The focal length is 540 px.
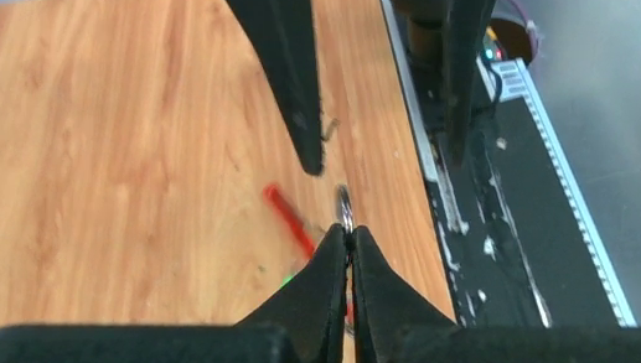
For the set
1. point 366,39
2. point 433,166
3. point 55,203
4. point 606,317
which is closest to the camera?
point 606,317

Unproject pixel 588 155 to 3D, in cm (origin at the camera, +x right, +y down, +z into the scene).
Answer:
(24.7, -2.4, 47.8)

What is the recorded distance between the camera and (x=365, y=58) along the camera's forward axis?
58.9 cm

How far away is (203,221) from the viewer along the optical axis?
0.513 m

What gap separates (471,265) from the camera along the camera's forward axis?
0.445 meters

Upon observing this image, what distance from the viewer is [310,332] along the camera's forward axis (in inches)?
3.09

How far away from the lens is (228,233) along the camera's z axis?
501 millimetres

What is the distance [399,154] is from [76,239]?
321 mm

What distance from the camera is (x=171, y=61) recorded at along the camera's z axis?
635mm

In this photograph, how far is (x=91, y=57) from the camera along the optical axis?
66.3 cm

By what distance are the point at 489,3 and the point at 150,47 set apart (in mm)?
608

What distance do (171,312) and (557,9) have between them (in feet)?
1.676

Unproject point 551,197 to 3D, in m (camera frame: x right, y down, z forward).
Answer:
(0.204, 0.014, 0.462)

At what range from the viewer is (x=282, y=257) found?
0.479 metres

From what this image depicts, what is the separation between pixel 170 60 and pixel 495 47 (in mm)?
373

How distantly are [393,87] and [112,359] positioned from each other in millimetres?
545

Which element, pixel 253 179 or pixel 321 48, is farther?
pixel 321 48

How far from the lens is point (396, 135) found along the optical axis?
527 mm

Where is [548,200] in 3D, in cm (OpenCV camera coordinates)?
(20.1, 1.6, 46.0)

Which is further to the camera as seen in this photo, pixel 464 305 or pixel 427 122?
pixel 427 122

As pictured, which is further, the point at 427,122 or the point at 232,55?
the point at 232,55

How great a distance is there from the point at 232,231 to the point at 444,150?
0.214 metres

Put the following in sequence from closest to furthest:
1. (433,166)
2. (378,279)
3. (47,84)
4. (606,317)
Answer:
(378,279) → (606,317) → (433,166) → (47,84)
